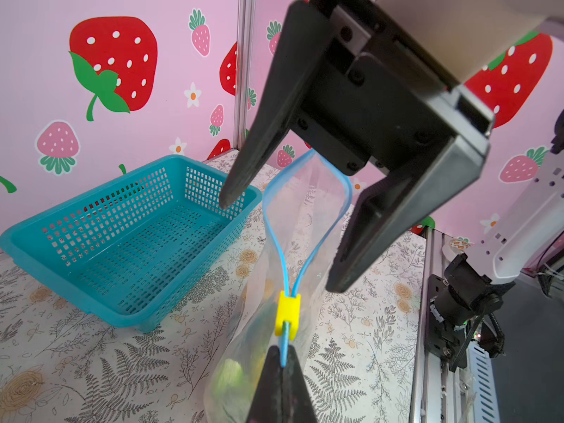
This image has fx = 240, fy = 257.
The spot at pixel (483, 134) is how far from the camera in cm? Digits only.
11.2

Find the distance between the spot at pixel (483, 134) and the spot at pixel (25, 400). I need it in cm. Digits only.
52.4

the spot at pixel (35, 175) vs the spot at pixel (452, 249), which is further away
spot at pixel (452, 249)

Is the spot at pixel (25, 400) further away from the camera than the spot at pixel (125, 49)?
No

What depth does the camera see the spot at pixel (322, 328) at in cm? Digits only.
43.1

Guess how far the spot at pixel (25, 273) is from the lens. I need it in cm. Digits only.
41.1

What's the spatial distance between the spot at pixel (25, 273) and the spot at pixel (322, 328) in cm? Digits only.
53.5

